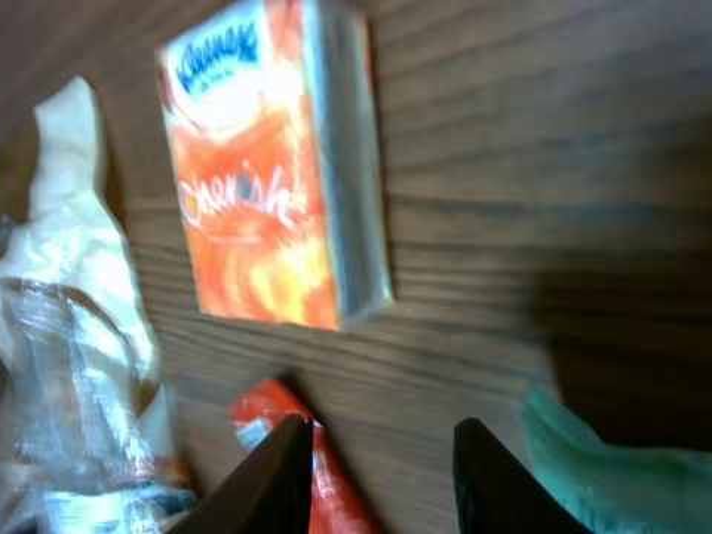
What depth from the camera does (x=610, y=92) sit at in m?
0.091

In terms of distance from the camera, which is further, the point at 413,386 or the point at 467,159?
the point at 413,386

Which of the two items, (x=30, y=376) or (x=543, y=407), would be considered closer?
(x=543, y=407)

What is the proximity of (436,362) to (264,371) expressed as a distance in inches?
2.69

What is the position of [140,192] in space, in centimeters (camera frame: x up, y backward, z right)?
(2.8, -18.7, -8.1)

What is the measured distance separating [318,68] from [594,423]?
100mm

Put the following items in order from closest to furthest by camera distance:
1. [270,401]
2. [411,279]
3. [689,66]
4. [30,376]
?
[689,66] < [411,279] < [270,401] < [30,376]

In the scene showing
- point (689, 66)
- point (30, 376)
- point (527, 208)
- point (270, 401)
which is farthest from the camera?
point (30, 376)

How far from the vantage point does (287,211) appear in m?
0.110

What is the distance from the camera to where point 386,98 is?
0.391ft

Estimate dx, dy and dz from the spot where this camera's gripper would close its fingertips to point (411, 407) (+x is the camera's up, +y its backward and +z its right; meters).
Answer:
(-0.006, -0.042, 0.010)

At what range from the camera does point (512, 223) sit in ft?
0.355

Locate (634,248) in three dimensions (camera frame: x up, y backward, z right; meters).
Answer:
(0.004, -0.095, 0.057)

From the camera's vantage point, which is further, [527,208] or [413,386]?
[413,386]

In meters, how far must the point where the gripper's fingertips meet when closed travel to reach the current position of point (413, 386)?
0.042

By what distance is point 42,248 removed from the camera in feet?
0.630

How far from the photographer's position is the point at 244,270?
123 millimetres

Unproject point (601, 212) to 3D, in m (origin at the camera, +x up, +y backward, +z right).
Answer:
(0.011, -0.097, 0.051)

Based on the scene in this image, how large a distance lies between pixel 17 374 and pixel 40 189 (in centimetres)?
9.5

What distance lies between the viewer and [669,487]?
0.085 metres

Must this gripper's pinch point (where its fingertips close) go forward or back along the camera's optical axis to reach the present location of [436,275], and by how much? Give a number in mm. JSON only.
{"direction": "forward", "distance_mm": 28}

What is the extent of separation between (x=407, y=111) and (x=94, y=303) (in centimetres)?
15.4

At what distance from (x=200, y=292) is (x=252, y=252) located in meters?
0.026

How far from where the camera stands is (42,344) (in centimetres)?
20.9

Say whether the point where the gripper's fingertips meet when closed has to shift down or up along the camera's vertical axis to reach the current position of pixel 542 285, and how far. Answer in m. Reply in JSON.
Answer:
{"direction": "up", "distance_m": 0.030}

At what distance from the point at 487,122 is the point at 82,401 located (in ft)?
0.657

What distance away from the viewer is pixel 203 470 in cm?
20.8
